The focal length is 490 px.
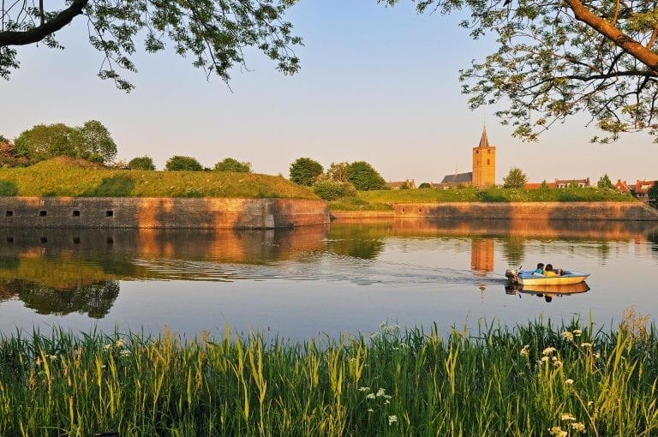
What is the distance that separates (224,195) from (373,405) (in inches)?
1952

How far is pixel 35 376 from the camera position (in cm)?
595

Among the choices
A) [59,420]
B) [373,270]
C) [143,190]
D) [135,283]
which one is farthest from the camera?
[143,190]

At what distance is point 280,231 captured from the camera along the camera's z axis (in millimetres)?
49469

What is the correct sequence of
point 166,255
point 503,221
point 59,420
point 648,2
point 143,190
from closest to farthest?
point 59,420 < point 648,2 < point 166,255 < point 143,190 < point 503,221

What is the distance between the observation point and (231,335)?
35.8 feet

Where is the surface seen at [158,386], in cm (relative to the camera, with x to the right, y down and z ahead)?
(-180, 178, 516)

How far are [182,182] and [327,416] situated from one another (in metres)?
54.2

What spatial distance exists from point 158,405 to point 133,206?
51.1m

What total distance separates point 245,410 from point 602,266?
78.0 feet

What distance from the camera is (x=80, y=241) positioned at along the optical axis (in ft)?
119

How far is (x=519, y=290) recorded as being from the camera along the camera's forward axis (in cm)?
1769

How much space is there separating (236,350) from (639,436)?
4564mm

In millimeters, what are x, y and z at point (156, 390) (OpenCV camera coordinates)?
(-1833, 1824, 5176)

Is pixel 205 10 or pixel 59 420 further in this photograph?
pixel 205 10

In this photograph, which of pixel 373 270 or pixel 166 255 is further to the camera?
pixel 166 255

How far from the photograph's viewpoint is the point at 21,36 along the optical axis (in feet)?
30.2

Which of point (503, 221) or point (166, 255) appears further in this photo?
point (503, 221)

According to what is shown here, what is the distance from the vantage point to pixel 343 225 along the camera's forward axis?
204 feet

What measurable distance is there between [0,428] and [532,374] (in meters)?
5.89

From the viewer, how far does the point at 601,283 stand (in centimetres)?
1917

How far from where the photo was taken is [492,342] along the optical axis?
7109mm

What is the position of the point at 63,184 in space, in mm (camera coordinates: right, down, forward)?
(-29474, -3762, 54188)
